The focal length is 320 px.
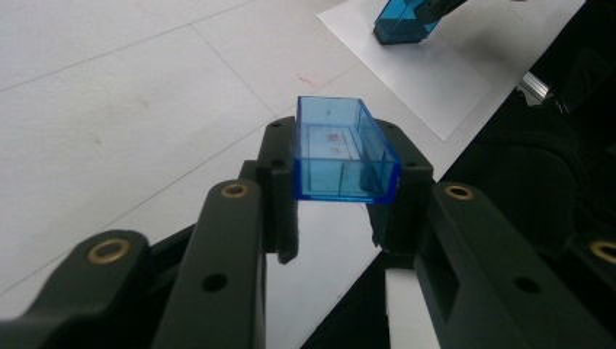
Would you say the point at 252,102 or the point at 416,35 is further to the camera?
the point at 416,35

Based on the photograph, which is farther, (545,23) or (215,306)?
(545,23)

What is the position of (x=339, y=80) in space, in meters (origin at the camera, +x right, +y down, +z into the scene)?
(0.025, -0.071, 0.240)

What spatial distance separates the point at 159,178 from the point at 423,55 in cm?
24.5

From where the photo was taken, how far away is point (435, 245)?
0.081 meters

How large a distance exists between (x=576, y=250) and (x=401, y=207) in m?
0.038

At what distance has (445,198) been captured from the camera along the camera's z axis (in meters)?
0.077

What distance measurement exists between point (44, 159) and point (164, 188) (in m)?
0.058

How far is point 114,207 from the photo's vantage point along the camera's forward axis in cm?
15.6

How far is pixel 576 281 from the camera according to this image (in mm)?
62

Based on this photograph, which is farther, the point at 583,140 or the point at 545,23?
the point at 545,23

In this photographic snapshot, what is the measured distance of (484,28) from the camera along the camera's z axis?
338mm

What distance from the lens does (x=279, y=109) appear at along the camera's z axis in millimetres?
212

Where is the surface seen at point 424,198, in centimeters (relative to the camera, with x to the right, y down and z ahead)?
(3.3, 0.7, 8.8)

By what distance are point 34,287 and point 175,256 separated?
107mm

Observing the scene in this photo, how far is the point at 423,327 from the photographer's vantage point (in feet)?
0.701

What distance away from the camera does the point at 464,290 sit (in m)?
0.062
